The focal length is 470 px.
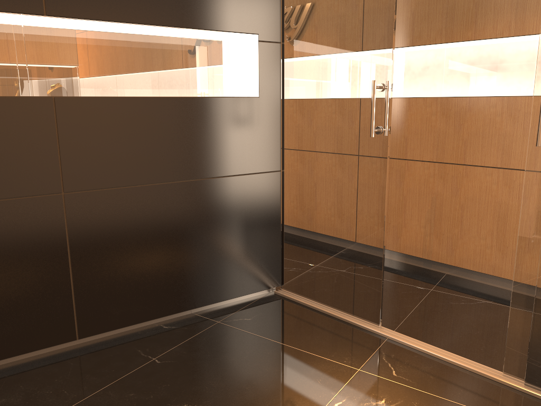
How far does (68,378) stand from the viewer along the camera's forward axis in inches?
97.0

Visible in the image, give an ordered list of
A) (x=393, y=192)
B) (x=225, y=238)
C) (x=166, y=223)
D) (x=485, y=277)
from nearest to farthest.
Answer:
(x=166, y=223) < (x=225, y=238) < (x=485, y=277) < (x=393, y=192)

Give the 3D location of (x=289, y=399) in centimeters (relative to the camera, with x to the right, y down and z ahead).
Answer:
(9, 96, 228)

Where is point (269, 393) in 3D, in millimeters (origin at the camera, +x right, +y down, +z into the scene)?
(-4, 946, 2334)

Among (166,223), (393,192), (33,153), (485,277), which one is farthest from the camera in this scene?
(393,192)

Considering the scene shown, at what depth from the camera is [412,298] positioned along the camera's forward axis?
11.3 ft

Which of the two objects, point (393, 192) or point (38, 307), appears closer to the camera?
point (38, 307)

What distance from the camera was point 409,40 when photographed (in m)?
3.80

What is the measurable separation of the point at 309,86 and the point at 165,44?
3.09 feet

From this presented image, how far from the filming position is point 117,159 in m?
2.71

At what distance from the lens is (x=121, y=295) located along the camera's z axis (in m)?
2.86

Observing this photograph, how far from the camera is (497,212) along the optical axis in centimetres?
351

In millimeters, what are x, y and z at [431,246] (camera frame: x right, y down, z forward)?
(1355, 361, 3933)

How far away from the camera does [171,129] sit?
2.86 metres

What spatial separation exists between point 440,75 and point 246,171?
5.72 feet

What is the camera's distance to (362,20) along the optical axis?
2.71 m

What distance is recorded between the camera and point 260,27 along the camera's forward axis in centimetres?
308

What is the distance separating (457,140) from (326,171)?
4.14ft

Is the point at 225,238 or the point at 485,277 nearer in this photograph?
the point at 225,238

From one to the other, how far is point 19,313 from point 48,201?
0.64 m

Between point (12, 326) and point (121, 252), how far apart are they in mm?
688

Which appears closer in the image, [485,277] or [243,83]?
[243,83]

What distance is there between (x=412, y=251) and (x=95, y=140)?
2.75m
